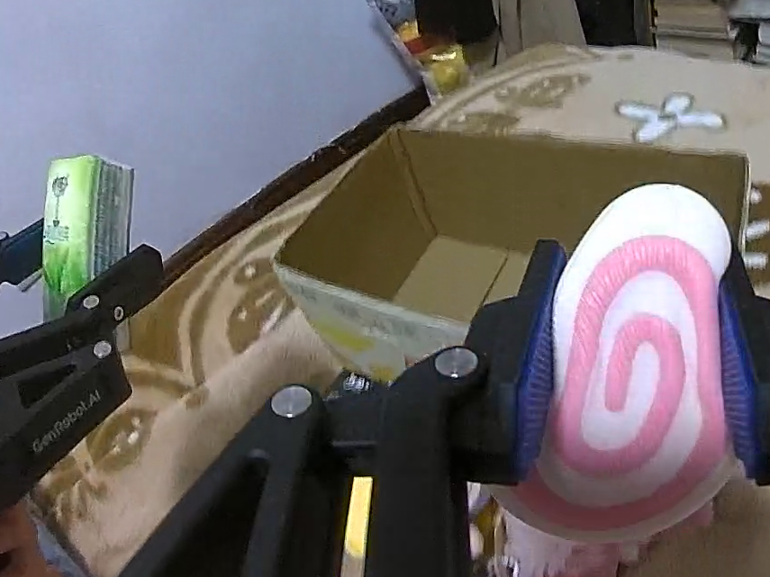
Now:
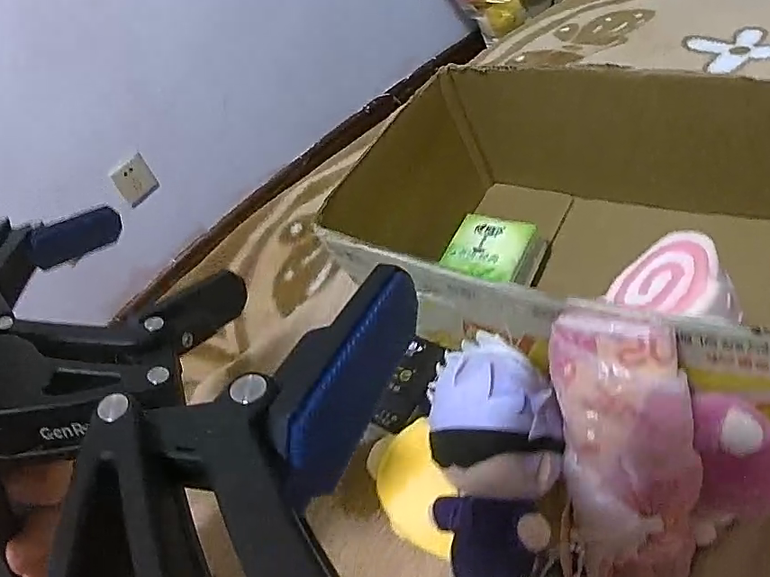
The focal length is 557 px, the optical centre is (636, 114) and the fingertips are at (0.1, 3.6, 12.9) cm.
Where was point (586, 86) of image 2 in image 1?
[521, 152]
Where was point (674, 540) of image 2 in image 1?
[598, 555]
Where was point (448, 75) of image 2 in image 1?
[397, 134]
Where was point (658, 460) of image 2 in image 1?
[578, 480]
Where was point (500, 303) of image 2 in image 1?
[437, 340]
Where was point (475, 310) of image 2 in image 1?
[415, 346]
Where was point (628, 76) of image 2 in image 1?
[559, 143]
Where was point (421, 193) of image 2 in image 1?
[372, 240]
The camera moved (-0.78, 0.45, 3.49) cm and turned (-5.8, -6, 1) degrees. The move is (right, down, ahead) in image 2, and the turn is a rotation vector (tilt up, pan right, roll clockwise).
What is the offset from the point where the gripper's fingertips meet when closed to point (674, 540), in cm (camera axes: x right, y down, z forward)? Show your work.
Match in image 1: (598, 555)
Lens distortion: too large to triangulate
Estimated depth ≈ 17.4 cm
Right of the camera ≈ 1.5 cm
Down from the camera ≈ 17.0 cm
Offset = (right, down, depth) − fingertips = (1.5, 17.0, 17.4) − (0.1, 3.6, 12.9) = (1.4, 13.4, 4.5) cm
Would the fingertips close on that exact spot? no
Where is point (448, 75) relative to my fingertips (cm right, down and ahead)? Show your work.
Match in image 1: (397, 134)
Lens distortion: too large to triangulate
Estimated depth ≈ 34.4 cm
Right of the camera ≈ -12.1 cm
Down from the camera ≈ -2.6 cm
Offset = (right, down, depth) − fingertips = (-12.1, -2.6, 34.4) − (0.1, 3.6, 12.9) = (-12.2, -6.2, 21.5) cm
Would the fingertips close on that exact spot? no
